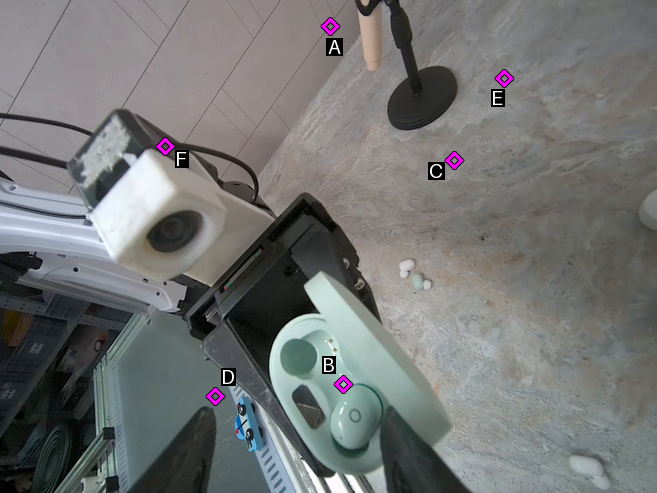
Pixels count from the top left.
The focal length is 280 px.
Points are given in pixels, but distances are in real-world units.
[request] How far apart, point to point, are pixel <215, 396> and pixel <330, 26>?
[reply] 86.0 cm.
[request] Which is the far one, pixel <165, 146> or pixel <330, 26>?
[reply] Pixel <330, 26>.
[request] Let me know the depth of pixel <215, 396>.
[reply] 51.4 cm.
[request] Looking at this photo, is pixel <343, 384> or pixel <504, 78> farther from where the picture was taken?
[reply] Pixel <504, 78>.
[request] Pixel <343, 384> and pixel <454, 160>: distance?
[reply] 44.0 cm.
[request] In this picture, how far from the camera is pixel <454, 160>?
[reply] 46.6 cm.
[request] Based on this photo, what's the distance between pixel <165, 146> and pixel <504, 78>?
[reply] 54.5 cm.
